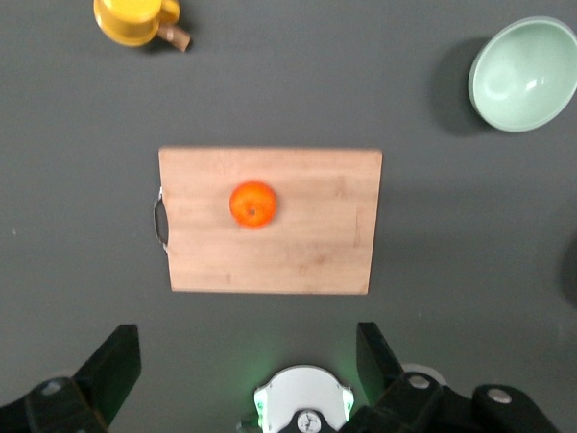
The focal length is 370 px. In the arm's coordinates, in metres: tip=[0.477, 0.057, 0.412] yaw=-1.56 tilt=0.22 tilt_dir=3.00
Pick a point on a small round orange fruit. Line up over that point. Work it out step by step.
Small round orange fruit: pixel (253, 198)
Going straight down, the gripper lands at: (273, 166)
Offset right in the image ≈ -0.026 m
Offset up in the image ≈ -0.033 m
Image right, in the arm's axes = (cos(yaw), sin(yaw)) = (cos(-1.56), sin(-1.56)) = (0.011, -1.000)
Image up, in the arm's axes = (-sin(yaw), cos(yaw)) = (1.000, 0.011)
Move = offset right × image right + offset up × image up = -0.026 × (0.011, -1.000) + (-0.033) × (1.000, 0.011) = (-0.033, 0.026) m
New position = tip + move = (0.477, 0.057) + (-0.033, 0.026) = (0.444, 0.083) m
Distance to move = √((-0.033)² + 0.026²) = 0.042 m
Lined up already (within 0.02 m)? 0.042 ≥ 0.02, so no
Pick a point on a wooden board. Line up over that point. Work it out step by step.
Wooden board: pixel (313, 250)
Going straight down, the gripper lands at: (273, 166)
Offset right in the image ≈ 0.061 m
Offset up in the image ≈ -0.137 m
Image right, in the arm's axes = (cos(yaw), sin(yaw)) = (cos(-1.56), sin(-1.56)) = (0.011, -1.000)
Image up, in the arm's axes = (-sin(yaw), cos(yaw)) = (1.000, 0.011)
Move = offset right × image right + offset up × image up = 0.061 × (0.011, -1.000) + (-0.137) × (1.000, 0.011) = (-0.136, -0.063) m
New position = tip + move = (0.477, 0.057) + (-0.136, -0.063) = (0.341, -0.006) m
Distance to move = √((-0.136)² + (-0.063)²) = 0.150 m
Lined up already (within 0.02 m)? 0.150 ≥ 0.02, so no
